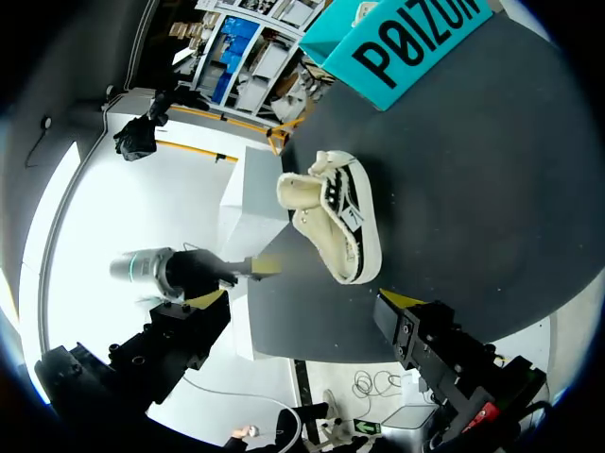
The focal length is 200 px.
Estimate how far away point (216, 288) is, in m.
0.28
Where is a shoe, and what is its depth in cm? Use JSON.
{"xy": [331, 200], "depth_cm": 28.8}
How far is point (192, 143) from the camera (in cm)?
190.8
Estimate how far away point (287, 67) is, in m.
1.97
